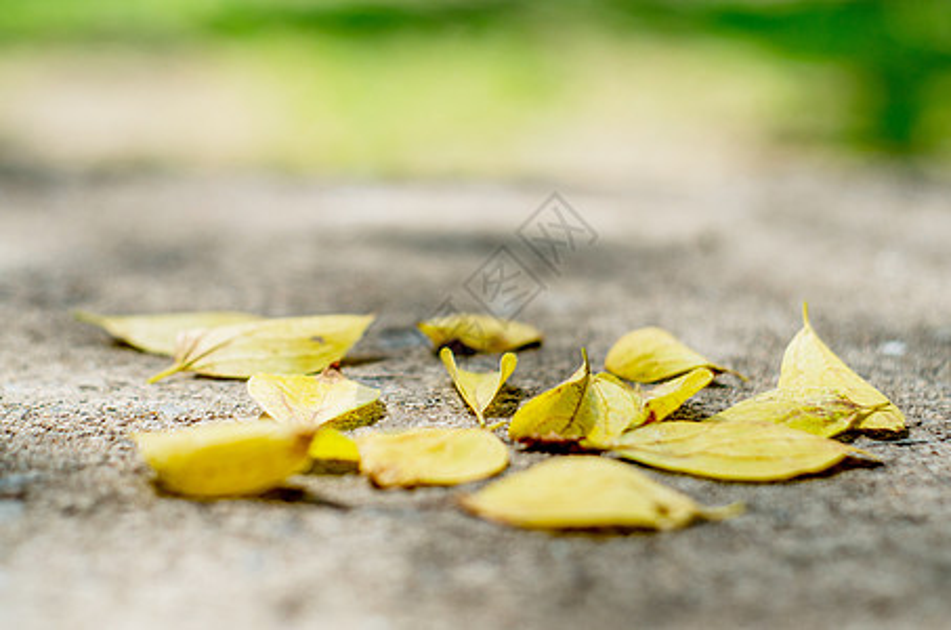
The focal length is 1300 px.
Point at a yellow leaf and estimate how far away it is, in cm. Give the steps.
Position in the image: (586, 498)
Endpoints: (462, 498), (740, 507)
Size in pixels = √((740 − 462)² + (507 − 498)²) = 278 px
True size ≈ 5.3 cm
Distance = focal length × true size ÷ size in pixels = 1300 × 5.3 ÷ 278 = 24.8 cm
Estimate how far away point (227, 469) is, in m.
0.255
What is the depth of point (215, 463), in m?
0.255
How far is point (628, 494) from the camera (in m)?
0.247
